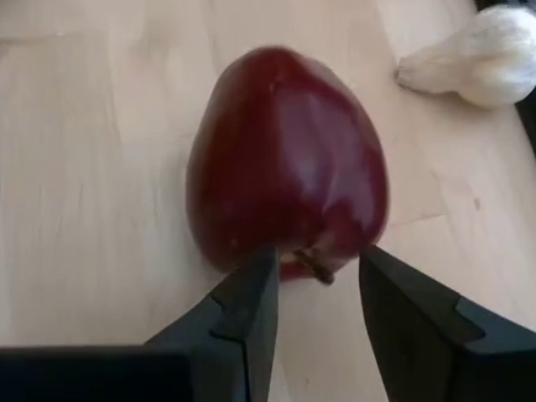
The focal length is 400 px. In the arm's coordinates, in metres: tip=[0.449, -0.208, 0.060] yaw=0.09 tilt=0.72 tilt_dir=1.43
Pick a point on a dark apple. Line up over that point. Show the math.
Dark apple: at (288, 175)
Spot straight below the gripper: (303, 273)
Gap right in the image ≈ -0.009 m
Gap up in the image ≈ 0.024 m
Image right, in the arm's axes = (cos(yaw), sin(yaw)) = (cos(0.09), sin(0.09)) = (0.996, 0.090)
Image up, in the arm's axes = (-sin(yaw), cos(yaw)) = (-0.090, 0.996)
Move = gap right × image right + gap up × image up = -0.009 × (0.996, 0.090) + 0.024 × (-0.090, 0.996) = (-0.011, 0.023) m
Target = tip + move = (0.449, -0.208) + (-0.011, 0.023) = (0.438, -0.185) m
Length of the move = √((-0.011)² + 0.023²) = 0.025 m
Lined up already (within 0.02 m)? 0.025 ≥ 0.02, so no
